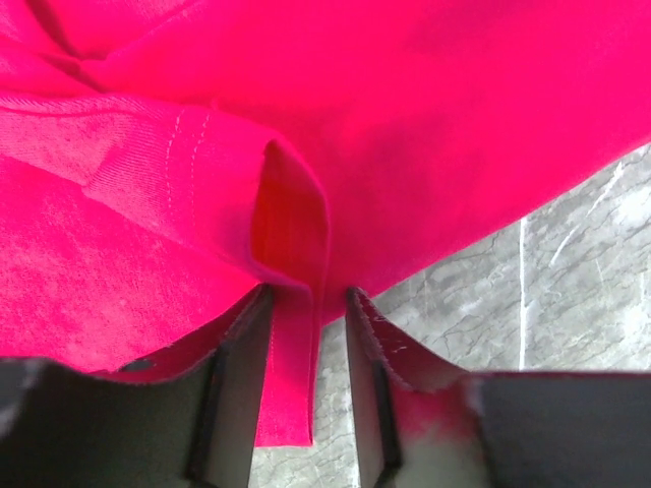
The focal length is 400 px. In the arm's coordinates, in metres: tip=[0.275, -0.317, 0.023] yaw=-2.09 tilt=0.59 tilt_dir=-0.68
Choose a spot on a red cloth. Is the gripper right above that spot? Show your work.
Red cloth: pixel (201, 149)
Spot straight below the gripper: (308, 292)
Error right in the image ≈ -0.031 m
Error up in the image ≈ 0.054 m
Image right, in the arm's axes = (cos(yaw), sin(yaw)) = (cos(-2.09), sin(-2.09)) = (-0.496, -0.868)
Image up, in the arm's axes = (-sin(yaw), cos(yaw)) = (0.868, -0.496)
Move = error right · image right + error up · image up = -0.031 · (-0.496, -0.868) + 0.054 · (0.868, -0.496) = (0.062, 0.000) m
Target = tip + move = (0.275, -0.317) + (0.062, 0.000) = (0.337, -0.317) m
Distance to move = √(0.062² + 0.000²) = 0.062 m
Lined up (within 0.02 m)? 0.062 ≥ 0.02, so no
